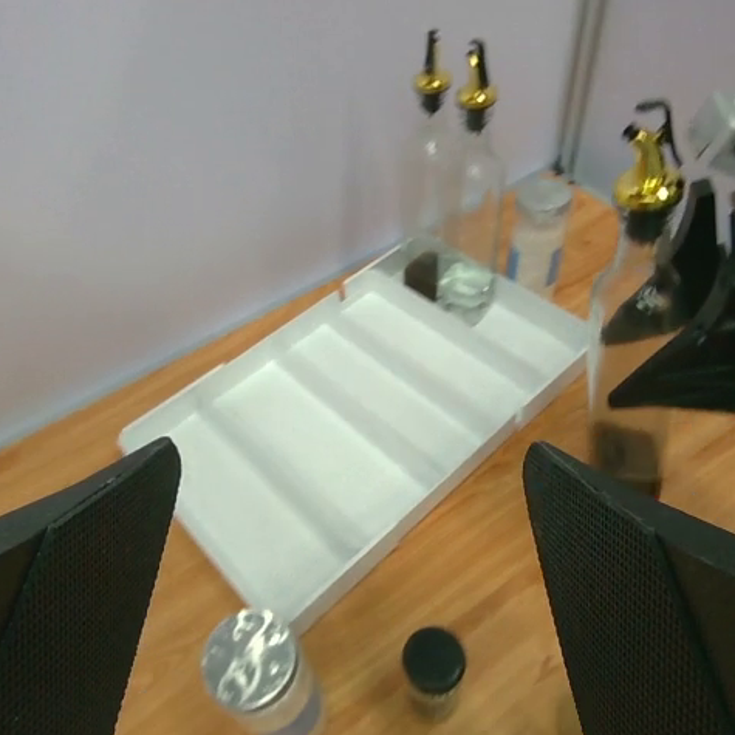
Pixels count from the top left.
Centering the tool tip on the grey-lidded jar near (257, 672) calls for a sideways translation of 2.2 inches to the left.
Counting only the direction the gripper points, the grey-lidded jar near (257, 672) is ahead of the jaw tips by 0.6 inches.
